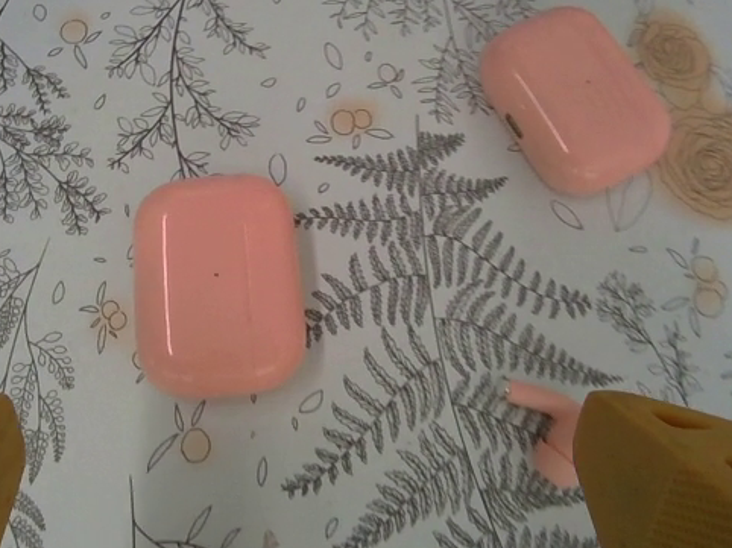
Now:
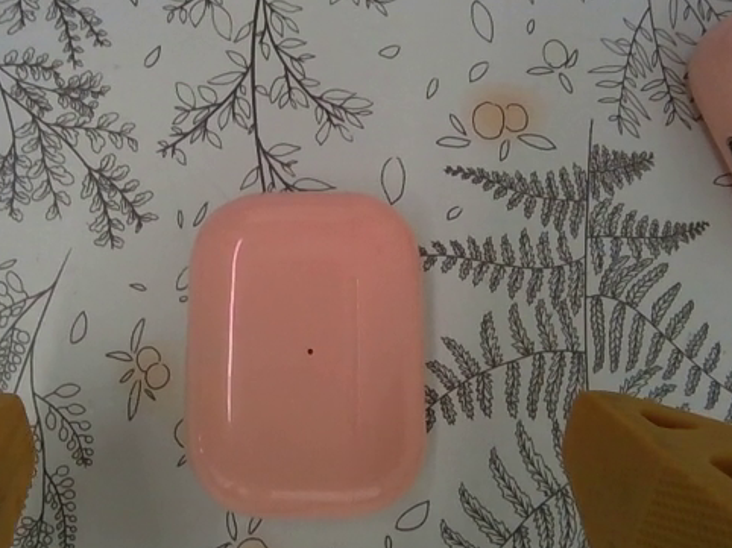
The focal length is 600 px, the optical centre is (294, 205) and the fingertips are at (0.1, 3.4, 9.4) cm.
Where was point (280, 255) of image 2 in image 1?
[193, 217]
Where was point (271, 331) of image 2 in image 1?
[191, 268]
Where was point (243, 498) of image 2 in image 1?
[182, 385]
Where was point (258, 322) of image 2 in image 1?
[182, 263]
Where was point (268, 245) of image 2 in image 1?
[186, 214]
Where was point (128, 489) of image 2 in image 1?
[101, 403]
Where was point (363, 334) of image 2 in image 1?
[255, 263]
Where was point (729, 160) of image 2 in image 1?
[511, 131]
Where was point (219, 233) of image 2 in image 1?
[152, 210]
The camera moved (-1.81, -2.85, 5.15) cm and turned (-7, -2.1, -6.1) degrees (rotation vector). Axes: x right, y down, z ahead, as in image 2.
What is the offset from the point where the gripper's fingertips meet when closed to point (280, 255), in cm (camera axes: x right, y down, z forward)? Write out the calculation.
Match in image 1: (193, 217)
Lens distortion: small
Without the rotation = (193, 217) rotated by (7, 2.1, 6.1) degrees = (218, 134)
Shift in y = 134 − 255 = -121 px
Pixels from centre = 134 − 205 = -71 px
Depth = (focal length × move down − pixels from centre × move ahead) ÷ shift = (600 × (-2.85) − (-71) × 5.15) ÷ (-121) = (-1710 − (-365.65)) ÷ (-121) = -1344.35 ÷ (-121) = 11.1 cm
Right of the camera = (x − centre x) × depth ÷ focal length = (280 − 294) × 11.1 ÷ 600 = -0.3 cm
Down from the camera = (y − centre y) × depth ÷ focal length = (255 − 205) × 11.1 ÷ 600 = 0.9 cm
Offset = (right, down, depth) − fingertips = (-0.3, 0.9, 11.1) − (0.1, 3.4, 9.4) = (-0.4, -2.5, 1.7) cm
Is that point where the fingertips would close? no
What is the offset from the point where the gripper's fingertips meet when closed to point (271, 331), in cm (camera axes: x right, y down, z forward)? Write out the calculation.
Match in image 1: (191, 268)
Lens distortion: small
Without the rotation = (191, 268) rotated by (7, 2.1, 6.1) degrees = (212, 184)
Shift in y = 184 − 331 = -147 px
Pixels from centre = 184 − 205 = -21 px
Depth = (focal length × move down − pixels from centre × move ahead) ÷ shift = (600 × (-2.85) − (-21) × 5.15) ÷ (-147) = (-1710 − (-108.15)) ÷ (-147) = -1601.85 ÷ (-147) = 10.9 cm
Right of the camera = (x − centre x) × depth ÷ focal length = (271 − 294) × 10.9 ÷ 600 = -0.4 cm
Down from the camera = (y − centre y) × depth ÷ focal length = (331 − 205) × 10.9 ÷ 600 = 2.3 cm
Offset = (right, down, depth) − fingertips = (-0.4, 2.3, 10.9) − (0.1, 3.4, 9.4) = (-0.5, -1.1, 1.5) cm
Is that point where the fingertips would close? no
